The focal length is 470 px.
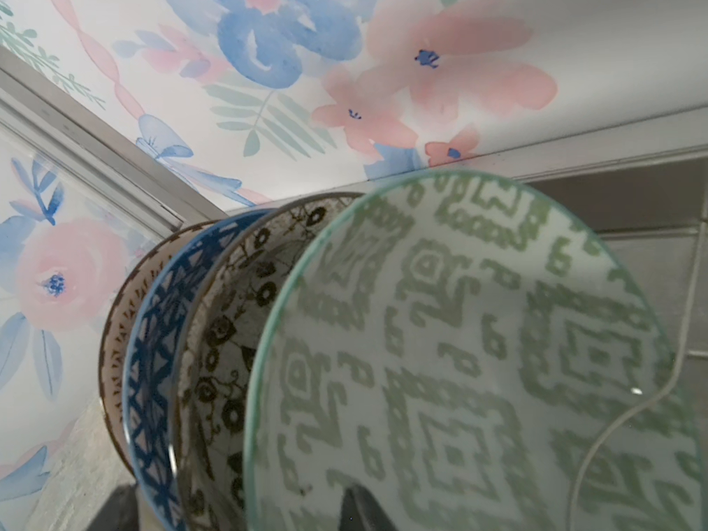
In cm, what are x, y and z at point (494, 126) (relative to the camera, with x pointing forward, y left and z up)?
(29.6, -7.6, 7.6)

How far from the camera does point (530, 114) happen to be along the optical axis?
28.2 centimetres

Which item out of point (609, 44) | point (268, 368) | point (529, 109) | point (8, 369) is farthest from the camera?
point (8, 369)

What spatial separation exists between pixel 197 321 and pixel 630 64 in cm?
22.5

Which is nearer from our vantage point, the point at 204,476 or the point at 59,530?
the point at 204,476

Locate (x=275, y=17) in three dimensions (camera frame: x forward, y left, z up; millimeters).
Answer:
(274, 49, 141)

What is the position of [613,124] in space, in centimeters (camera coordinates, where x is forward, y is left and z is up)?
(27.1, -12.3, 6.7)

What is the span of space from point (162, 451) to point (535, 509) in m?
0.110

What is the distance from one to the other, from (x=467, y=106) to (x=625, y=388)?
0.598ft

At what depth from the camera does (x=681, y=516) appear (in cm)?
14.0

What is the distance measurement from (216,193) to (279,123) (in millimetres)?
178

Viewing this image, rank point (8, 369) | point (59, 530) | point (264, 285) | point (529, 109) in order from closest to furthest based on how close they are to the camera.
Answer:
point (264, 285), point (529, 109), point (59, 530), point (8, 369)

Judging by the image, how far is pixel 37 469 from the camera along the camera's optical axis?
0.505 meters

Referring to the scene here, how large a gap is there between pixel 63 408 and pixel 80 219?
0.226 meters

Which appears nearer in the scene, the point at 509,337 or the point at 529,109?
the point at 509,337

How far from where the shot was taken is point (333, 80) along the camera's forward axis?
304 millimetres

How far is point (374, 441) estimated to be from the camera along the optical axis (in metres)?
0.149

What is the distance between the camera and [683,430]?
14.5 centimetres

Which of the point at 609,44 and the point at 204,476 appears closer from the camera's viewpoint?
the point at 204,476

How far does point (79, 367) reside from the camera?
543 mm

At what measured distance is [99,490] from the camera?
0.373 meters

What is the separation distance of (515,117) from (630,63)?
0.056 m

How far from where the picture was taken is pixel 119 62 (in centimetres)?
35.9
